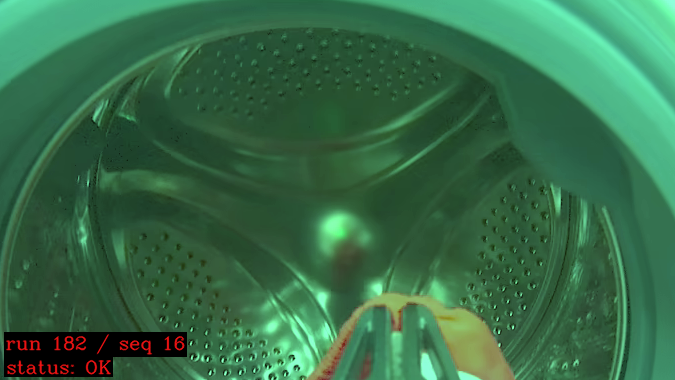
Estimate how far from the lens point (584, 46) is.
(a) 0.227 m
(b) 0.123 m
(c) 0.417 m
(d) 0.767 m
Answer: (b)
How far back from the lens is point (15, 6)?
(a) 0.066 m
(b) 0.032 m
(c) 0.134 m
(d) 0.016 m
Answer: (c)
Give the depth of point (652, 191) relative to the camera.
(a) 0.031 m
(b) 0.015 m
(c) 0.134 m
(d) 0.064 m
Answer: (c)
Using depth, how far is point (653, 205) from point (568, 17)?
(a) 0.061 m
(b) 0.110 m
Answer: (a)
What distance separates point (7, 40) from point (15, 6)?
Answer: 0.009 m.
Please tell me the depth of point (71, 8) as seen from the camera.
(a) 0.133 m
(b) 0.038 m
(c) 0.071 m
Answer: (a)
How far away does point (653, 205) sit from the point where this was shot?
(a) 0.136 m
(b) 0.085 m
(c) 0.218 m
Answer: (a)
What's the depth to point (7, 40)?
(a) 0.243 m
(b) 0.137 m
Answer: (b)
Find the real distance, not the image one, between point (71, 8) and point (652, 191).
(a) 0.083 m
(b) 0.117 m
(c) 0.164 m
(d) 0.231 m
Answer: (c)
